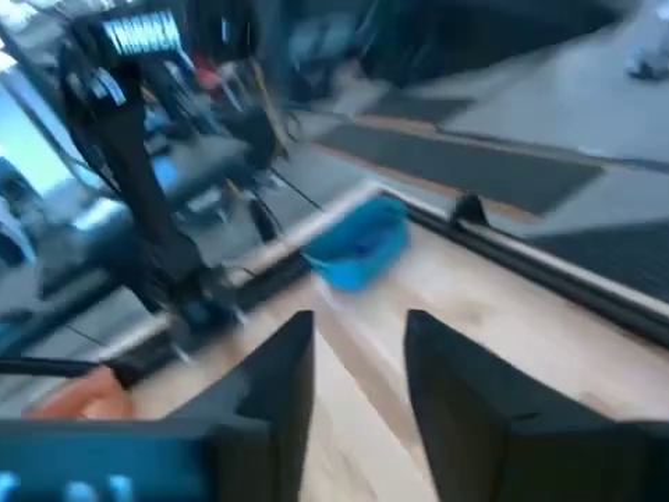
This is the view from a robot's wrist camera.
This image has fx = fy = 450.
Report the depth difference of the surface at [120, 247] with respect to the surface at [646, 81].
Just about -159.1 cm.
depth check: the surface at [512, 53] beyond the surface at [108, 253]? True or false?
false
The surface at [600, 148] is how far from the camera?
Approximately 224.4 cm.
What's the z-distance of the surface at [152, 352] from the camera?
Approximately 71.5 cm.
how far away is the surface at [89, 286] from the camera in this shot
Close to 100.0 cm.
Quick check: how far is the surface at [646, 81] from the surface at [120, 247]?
I'd say 288.8 cm.
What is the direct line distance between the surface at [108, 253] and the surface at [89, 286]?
The distance is about 8.7 cm.
